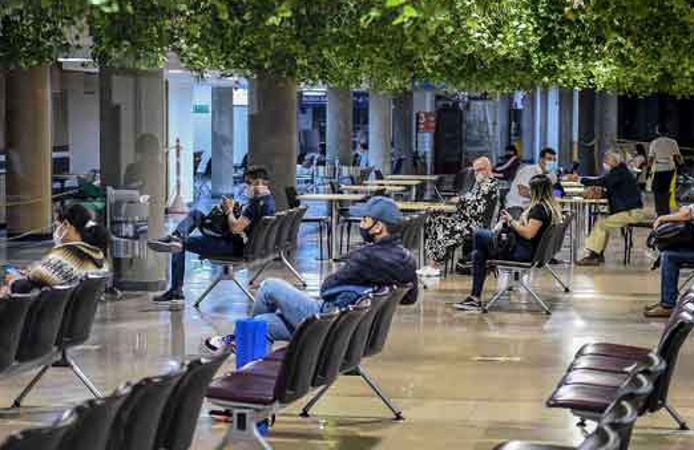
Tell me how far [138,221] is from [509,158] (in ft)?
30.5

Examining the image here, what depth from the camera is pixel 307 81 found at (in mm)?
18145

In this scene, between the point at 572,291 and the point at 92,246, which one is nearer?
the point at 92,246

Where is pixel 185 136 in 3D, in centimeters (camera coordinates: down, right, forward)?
(-170, -309, 2839)

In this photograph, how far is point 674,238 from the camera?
12986 millimetres

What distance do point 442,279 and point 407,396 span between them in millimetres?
6902

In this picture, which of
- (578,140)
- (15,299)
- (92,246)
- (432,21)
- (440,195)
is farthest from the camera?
(578,140)

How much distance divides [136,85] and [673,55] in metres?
5.34

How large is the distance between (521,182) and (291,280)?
11.1 feet

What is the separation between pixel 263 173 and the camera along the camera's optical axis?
15.2 meters

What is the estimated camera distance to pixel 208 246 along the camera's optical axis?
45.1ft

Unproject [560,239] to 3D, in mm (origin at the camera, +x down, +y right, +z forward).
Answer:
(144, 2105, 14700)

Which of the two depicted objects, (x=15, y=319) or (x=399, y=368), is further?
(x=399, y=368)

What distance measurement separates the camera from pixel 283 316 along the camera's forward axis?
9091mm

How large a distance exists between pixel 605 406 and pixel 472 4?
549cm

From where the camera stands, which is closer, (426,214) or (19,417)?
(19,417)

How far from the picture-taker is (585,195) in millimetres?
19489

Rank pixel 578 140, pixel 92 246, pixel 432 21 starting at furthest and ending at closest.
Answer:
pixel 578 140 > pixel 92 246 > pixel 432 21

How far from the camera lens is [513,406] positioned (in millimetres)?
9131

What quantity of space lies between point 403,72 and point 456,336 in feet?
17.4

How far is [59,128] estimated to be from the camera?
89.7 ft

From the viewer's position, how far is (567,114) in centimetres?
4422

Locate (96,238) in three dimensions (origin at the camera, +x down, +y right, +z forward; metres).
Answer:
(0.09, -1.70, 10.07)
